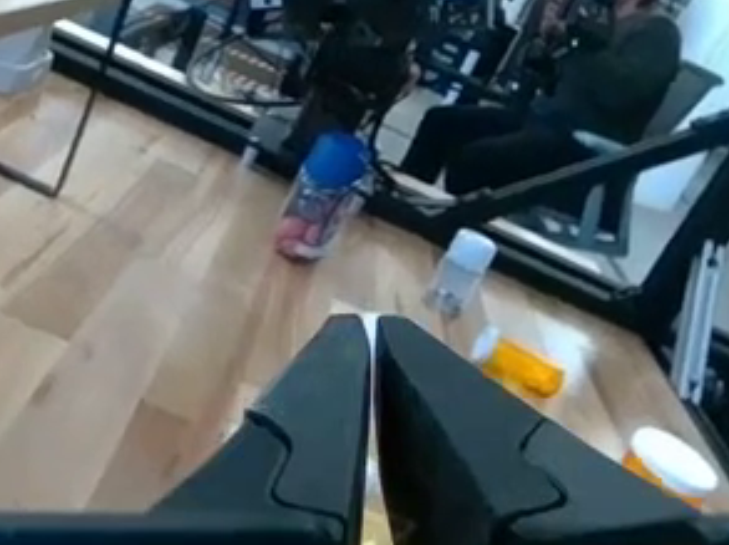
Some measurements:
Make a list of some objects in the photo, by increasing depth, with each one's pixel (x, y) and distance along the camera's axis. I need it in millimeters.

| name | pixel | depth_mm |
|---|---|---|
| orange pill bottle | [508, 362] | 569 |
| clear bottle with white cap | [468, 257] | 618 |

